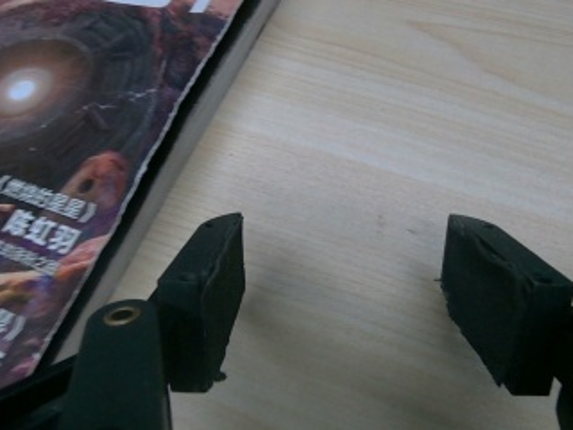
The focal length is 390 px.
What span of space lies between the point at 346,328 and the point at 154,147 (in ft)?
0.262

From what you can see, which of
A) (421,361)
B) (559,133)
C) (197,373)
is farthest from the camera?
(559,133)

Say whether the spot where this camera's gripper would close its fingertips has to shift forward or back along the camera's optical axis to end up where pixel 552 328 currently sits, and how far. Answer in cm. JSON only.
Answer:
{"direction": "back", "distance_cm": 4.9}

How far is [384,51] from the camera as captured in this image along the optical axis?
14.5cm

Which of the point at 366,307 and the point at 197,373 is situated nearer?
the point at 197,373

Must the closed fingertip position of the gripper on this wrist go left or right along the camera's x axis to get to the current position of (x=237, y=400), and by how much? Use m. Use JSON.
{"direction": "left", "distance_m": 0.028}

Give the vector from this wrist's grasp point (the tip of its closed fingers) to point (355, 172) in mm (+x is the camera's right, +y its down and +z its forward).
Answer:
(7, -20, 13)

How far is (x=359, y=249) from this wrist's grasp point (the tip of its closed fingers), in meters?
0.007

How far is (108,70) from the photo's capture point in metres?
0.142

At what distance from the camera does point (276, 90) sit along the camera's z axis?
14.2 cm

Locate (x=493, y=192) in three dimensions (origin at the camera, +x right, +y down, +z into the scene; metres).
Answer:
(0.064, -0.007, 0.117)

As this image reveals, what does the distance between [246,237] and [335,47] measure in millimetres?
83

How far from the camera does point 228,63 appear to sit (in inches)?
5.70

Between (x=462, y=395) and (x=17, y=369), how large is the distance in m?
0.112

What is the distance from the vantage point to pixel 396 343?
0.102 meters

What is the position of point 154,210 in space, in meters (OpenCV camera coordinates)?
(-0.041, -0.001, 0.125)

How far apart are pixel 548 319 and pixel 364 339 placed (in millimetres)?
50

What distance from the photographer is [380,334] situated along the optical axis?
103 millimetres

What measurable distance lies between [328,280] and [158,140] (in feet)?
0.226

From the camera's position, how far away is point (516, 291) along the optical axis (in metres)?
0.064

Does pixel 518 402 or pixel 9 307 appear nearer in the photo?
pixel 518 402

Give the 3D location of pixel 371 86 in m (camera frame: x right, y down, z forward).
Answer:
(0.031, -0.046, 0.138)

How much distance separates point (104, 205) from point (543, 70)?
0.155 meters

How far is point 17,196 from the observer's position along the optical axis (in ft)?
0.403

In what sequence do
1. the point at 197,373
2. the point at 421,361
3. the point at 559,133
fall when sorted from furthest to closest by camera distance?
the point at 559,133, the point at 421,361, the point at 197,373

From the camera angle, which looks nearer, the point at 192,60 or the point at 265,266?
the point at 265,266

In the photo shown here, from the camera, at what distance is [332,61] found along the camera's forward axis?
145 millimetres
